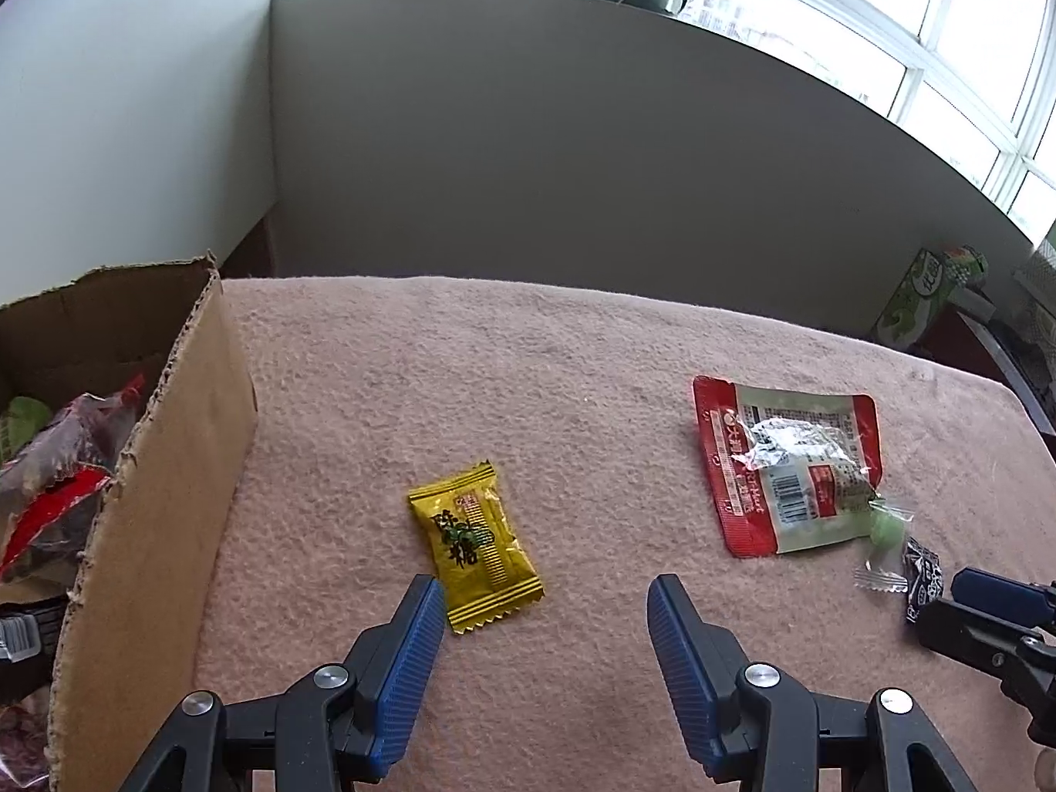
Which way the cardboard box at (159,324) moves to reach the bread packet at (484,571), left or right in the image: right.
For the bread packet versus the cardboard box at (159,324) in the camera frame, the vertical direction is down.
